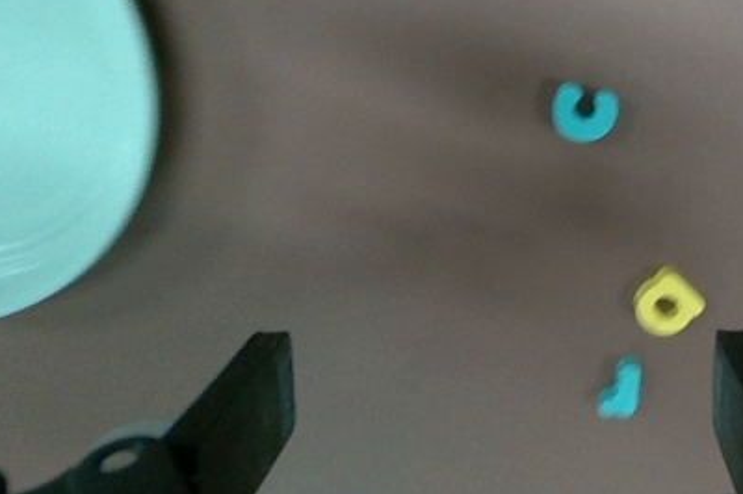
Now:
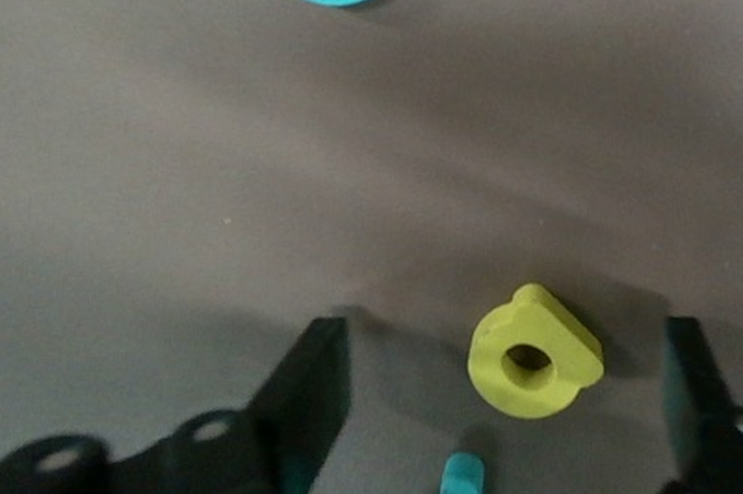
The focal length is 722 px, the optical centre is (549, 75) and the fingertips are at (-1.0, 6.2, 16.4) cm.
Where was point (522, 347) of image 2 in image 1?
[663, 298]
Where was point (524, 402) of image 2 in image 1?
[663, 327]
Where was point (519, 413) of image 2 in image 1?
[660, 333]
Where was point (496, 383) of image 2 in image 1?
[649, 318]
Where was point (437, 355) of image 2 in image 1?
[616, 304]
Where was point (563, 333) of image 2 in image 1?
[685, 289]
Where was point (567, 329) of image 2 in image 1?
[686, 287]
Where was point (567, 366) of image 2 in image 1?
[685, 307]
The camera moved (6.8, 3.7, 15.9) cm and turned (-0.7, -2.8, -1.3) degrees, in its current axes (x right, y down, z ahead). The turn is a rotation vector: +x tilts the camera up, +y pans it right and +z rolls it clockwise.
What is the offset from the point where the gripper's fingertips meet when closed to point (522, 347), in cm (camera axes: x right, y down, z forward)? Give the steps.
Same point in image 1: (663, 298)
Lens distortion: small
Corrected for the turn = (663, 298) rotated by (0.7, 2.8, 1.3) degrees = (694, 293)
Parallax in x = 694 - 522 = 172 px
Pixels from centre = 694 - 549 = 145 px
Depth = (focal length * move right - pixels from centre * move ahead) / parallax = (722 * 6.8 - 145 * 15.9) / 172 = (4909.6 - 2305.5) / 172 = 2604.1 / 172 = 15.1 cm
Right of the camera = (x - centre x) * depth / focal length = (522 - 549) * 15.1 / 722 = -0.6 cm
Down from the camera = (y - centre y) * depth / focal length = (347 - 75) * 15.1 / 722 = 5.7 cm
Offset = (right, down, depth) - fingertips = (-0.6, 5.7, 15.1) - (-1.0, 6.2, 16.4) = (0.4, -0.5, -1.3) cm
Between the fingers? yes
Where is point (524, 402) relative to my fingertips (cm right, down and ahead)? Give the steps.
Same point in image 1: (663, 327)
Lens distortion: small
Corrected for the turn = (663, 327) rotated by (0.7, 2.8, 1.3) degrees = (693, 322)
Parallax in x = 693 - 524 = 169 px
Pixels from centre = 693 - 549 = 144 px
Depth = (focal length * move right - pixels from centre * move ahead) / parallax = (722 * 6.8 - 144 * 15.9) / 169 = (4909.6 - 2289.6) / 169 = 2620 / 169 = 15.5 cm
Right of the camera = (x - centre x) * depth / focal length = (524 - 549) * 15.5 / 722 = -0.5 cm
Down from the camera = (y - centre y) * depth / focal length = (402 - 75) * 15.5 / 722 = 7.0 cm
Offset = (right, down, depth) - fingertips = (-0.5, 7.0, 15.5) - (-1.0, 6.2, 16.4) = (0.5, 0.8, -0.9) cm
Between the fingers? yes
